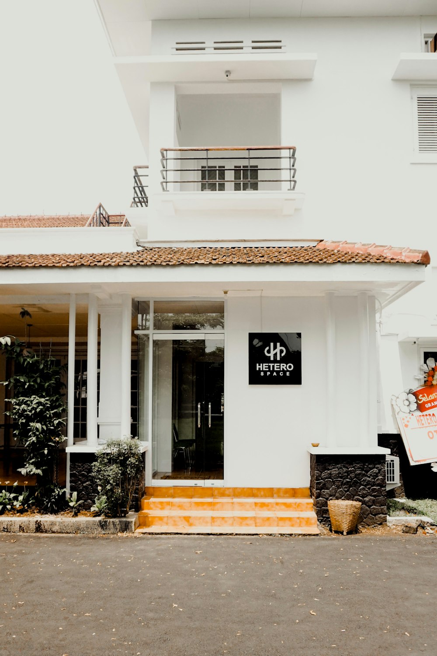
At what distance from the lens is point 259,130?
1452cm

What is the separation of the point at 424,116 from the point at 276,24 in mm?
3932

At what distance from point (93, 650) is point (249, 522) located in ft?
13.7

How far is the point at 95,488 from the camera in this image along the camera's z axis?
343 inches

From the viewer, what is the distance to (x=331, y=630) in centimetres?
498

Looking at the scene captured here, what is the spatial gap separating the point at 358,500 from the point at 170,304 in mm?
4377

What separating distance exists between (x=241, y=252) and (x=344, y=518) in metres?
4.57

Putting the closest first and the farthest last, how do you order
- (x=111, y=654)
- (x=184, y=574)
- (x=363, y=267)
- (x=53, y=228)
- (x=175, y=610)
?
(x=111, y=654)
(x=175, y=610)
(x=184, y=574)
(x=363, y=267)
(x=53, y=228)

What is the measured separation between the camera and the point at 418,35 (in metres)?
12.6

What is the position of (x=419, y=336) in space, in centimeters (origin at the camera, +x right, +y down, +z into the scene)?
(379, 16, 1062)

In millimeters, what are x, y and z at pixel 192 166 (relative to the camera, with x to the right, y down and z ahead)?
(-647, -3942, 13773)

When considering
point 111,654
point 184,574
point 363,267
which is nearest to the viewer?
point 111,654

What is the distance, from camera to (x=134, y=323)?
983 cm

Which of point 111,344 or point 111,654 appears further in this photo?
point 111,344

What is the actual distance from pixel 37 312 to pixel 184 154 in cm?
560

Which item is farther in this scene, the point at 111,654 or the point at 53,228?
the point at 53,228

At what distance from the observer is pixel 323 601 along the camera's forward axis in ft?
18.6

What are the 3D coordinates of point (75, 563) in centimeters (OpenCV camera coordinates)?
(-174, 286, 686)

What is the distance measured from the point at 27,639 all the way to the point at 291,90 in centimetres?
1153

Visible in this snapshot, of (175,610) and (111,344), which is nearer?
(175,610)

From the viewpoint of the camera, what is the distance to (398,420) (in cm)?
1008

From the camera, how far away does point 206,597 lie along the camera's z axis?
5.78m

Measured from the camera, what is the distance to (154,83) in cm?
1268
